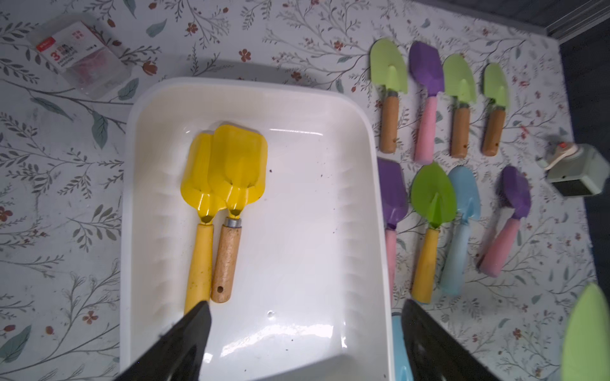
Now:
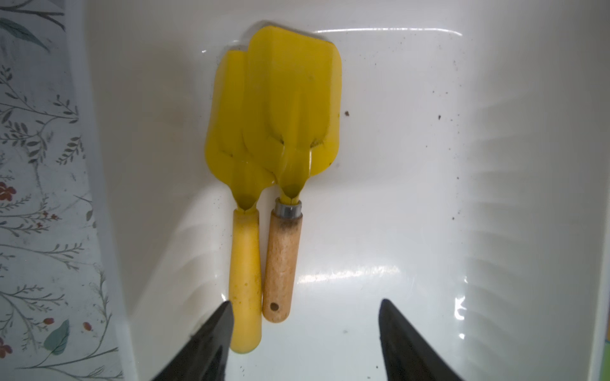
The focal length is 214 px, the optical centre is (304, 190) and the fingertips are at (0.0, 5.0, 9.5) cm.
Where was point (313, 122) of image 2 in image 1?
[249, 174]
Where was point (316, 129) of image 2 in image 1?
[251, 178]
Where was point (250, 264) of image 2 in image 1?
[206, 258]
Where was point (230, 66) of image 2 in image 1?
[202, 141]
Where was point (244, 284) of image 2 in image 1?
[200, 272]
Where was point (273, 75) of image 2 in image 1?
[228, 148]
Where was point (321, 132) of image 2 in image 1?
[254, 180]
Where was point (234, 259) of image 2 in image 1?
[195, 255]
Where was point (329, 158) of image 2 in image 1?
[259, 194]
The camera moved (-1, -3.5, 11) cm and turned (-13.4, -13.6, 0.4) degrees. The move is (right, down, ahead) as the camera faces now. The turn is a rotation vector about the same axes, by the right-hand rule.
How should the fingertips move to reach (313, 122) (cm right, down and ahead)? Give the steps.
Match in image 1: (249, 174)
Lens distortion: small
With the camera's turn undone = (249, 174) rotated by (13.4, 13.6, -0.4) degrees = (300, 123)
Shift in x = 300 - 313 = -13 px
Pixels from centre = 300 - 304 = -4 px
Depth = (focal length * move right - pixels from centre * move ahead) / shift = (214 * (-1) - (-4) * 11) / (-13) = (-214 - (-44)) / (-13) = -170 / (-13) = 13.1 cm
Right of the camera ~ 0.5 cm
Down from the camera ~ -3.9 cm
From the fingertips = (right, down, depth) - fingertips = (0.5, -3.9, 13.1) - (0.0, 5.0, 9.5) = (0.5, -8.9, 3.6) cm
Between the fingers? no
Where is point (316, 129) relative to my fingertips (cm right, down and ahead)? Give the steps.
Match in image 1: (251, 178)
Lens distortion: small
With the camera's turn undone = (251, 178) rotated by (13.4, 13.6, -0.4) degrees = (302, 127)
Shift in x = 302 - 316 = -14 px
Pixels from centre = 302 - 304 = -2 px
Depth = (focal length * move right - pixels from centre * move ahead) / shift = (214 * (-1) - (-2) * 11) / (-14) = (-214 - (-22)) / (-14) = -192 / (-14) = 13.7 cm
Right of the camera ~ 0.7 cm
Down from the camera ~ -3.6 cm
From the fingertips = (right, down, depth) - fingertips = (0.7, -3.6, 13.7) - (0.0, 5.0, 9.5) = (0.7, -8.6, 4.2) cm
Between the fingers? no
